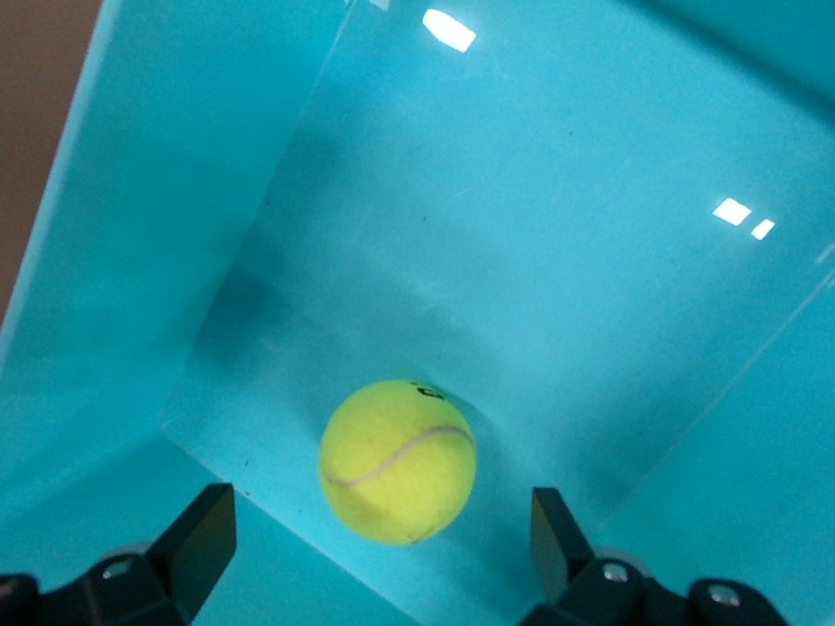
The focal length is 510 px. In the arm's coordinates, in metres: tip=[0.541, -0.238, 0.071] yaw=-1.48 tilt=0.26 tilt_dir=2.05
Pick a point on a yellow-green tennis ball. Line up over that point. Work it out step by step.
Yellow-green tennis ball: pixel (398, 446)
Going straight down, the gripper lands at: (402, 470)
Offset right in the picture ≈ -0.002 m
Offset up in the picture ≈ 0.008 m
Picture right, in the arm's axes = (cos(yaw), sin(yaw)) = (cos(-1.48), sin(-1.48)) = (0.091, -0.996)
Picture up, in the arm's axes = (-sin(yaw), cos(yaw)) = (0.996, 0.091)
Move = offset right × picture right + offset up × picture up = -0.002 × (0.091, -0.996) + 0.008 × (0.996, 0.091) = (0.008, 0.003) m
Target = tip + move = (0.541, -0.238) + (0.008, 0.003) = (0.549, -0.235) m
Length of the move = √(0.008² + 0.003²) = 0.009 m
Lined up to begin with (within 0.02 m)? 0.009 < 0.02, so yes
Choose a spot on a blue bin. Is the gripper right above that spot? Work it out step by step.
Blue bin: pixel (564, 221)
Going straight down, the gripper lands at: (402, 470)
Offset right in the picture ≈ 0.054 m
Offset up in the picture ≈ 0.086 m
Picture right, in the arm's axes = (cos(yaw), sin(yaw)) = (cos(-1.48), sin(-1.48)) = (0.091, -0.996)
Picture up, in the arm's axes = (-sin(yaw), cos(yaw)) = (0.996, 0.091)
Move = offset right × picture right + offset up × picture up = 0.054 × (0.091, -0.996) + 0.086 × (0.996, 0.091) = (0.091, -0.046) m
Target = tip + move = (0.541, -0.238) + (0.091, -0.046) = (0.632, -0.284) m
Length of the move = √(0.091² + (-0.046)²) = 0.102 m
Lined up (within 0.02 m)? 0.102 ≥ 0.02, so no
